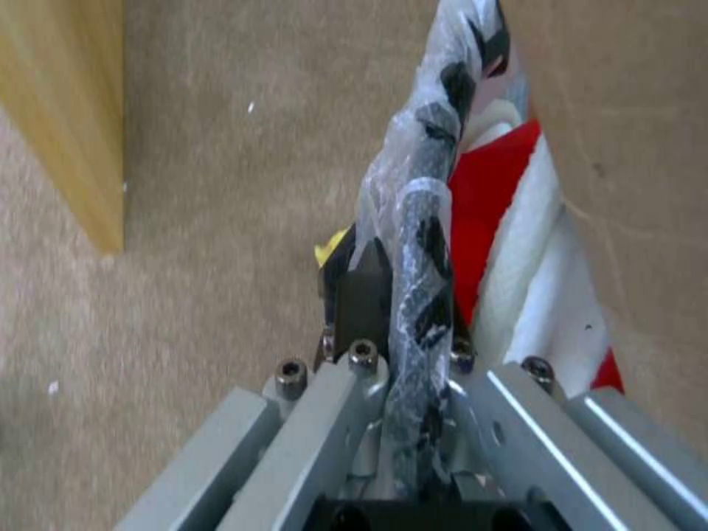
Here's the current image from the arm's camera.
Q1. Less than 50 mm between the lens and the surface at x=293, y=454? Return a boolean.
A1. False

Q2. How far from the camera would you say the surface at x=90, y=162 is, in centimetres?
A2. About 33.0 cm.

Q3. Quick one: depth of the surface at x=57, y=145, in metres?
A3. About 0.274 m.

